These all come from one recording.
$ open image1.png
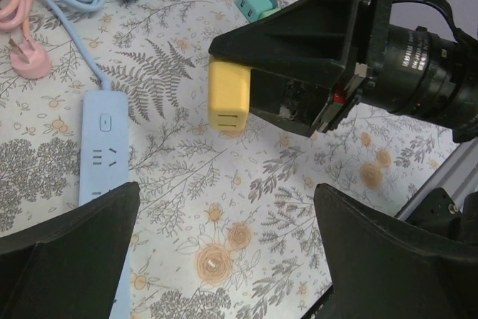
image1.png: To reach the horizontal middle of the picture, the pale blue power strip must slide right.
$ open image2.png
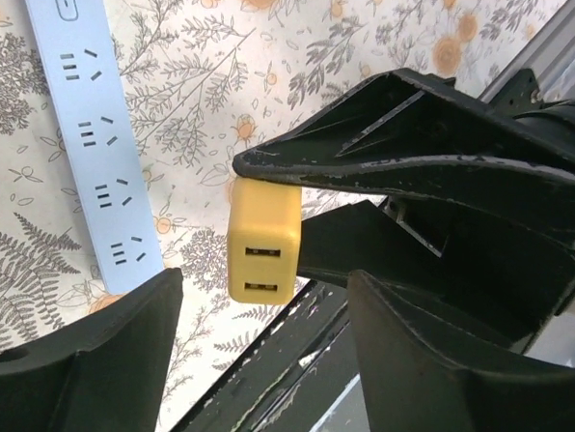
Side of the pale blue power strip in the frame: left.
